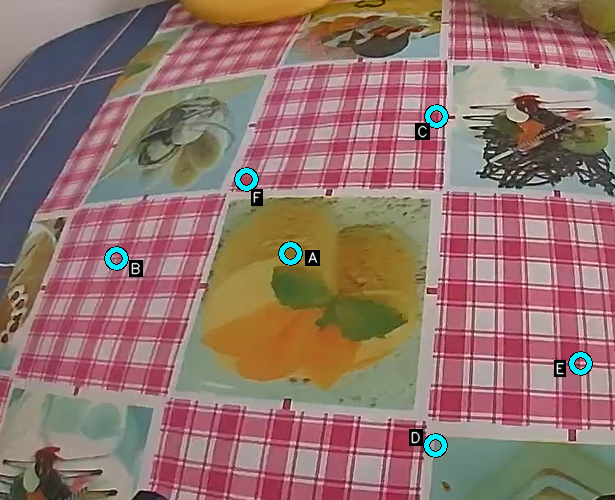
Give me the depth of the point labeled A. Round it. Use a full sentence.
The camera is separated from the point labeled A by 0.25 meters.

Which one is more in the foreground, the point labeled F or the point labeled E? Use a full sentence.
Of the point labeled F and the point labeled E, the lower depth value goes to the point labeled E.

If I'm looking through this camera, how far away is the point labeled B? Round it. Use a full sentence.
The camera is separated from the point labeled B by 0.28 meters.

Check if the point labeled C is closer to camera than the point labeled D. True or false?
false

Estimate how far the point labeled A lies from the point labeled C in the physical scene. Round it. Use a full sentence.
A string stretched from the point labeled C to the point labeled A would measure 0.12 meters.

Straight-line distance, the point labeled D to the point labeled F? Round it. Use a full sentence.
A string stretched from the point labeled D to the point labeled F would measure 0.18 meters.

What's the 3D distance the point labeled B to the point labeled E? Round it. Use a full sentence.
A straight line from the point labeled B to the point labeled E would be 0.25 meters long.

